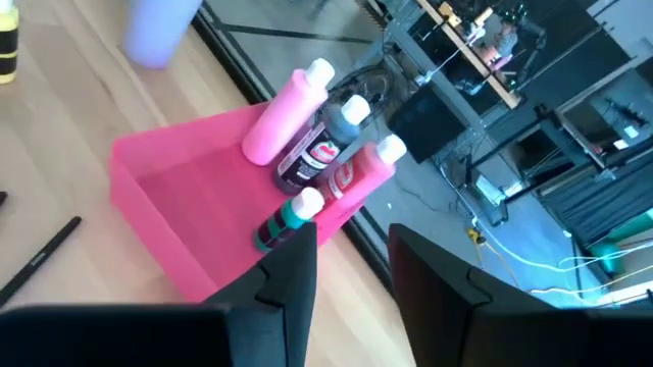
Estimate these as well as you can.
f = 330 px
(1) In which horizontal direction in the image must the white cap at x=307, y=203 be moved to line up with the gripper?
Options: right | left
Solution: right
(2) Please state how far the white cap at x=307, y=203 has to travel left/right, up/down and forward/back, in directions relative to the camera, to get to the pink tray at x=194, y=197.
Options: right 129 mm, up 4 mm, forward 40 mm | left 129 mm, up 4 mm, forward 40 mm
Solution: left 129 mm, up 4 mm, forward 40 mm
